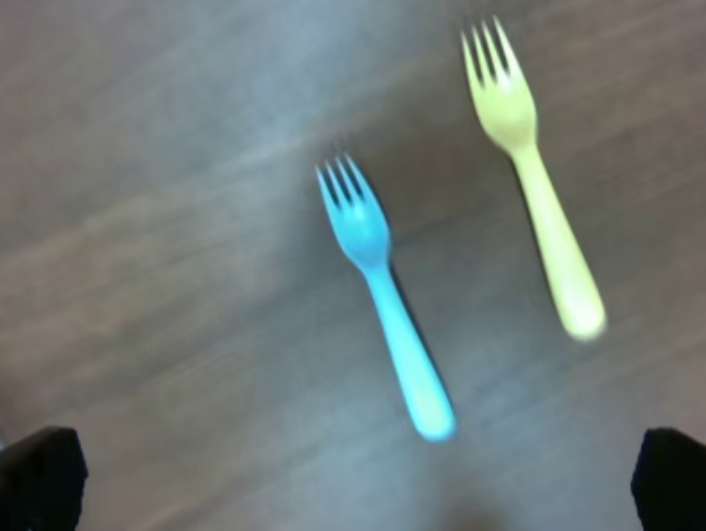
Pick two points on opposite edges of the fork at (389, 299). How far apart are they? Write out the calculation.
Physical span: about 15.8 cm
Edges: (334, 161), (445, 438)
Apparent span = sqrt((445 - 334)^2 + (438 - 161)^2) = 298 px
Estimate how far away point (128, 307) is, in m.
0.30
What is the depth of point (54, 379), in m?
0.31
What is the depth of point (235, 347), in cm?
30.7
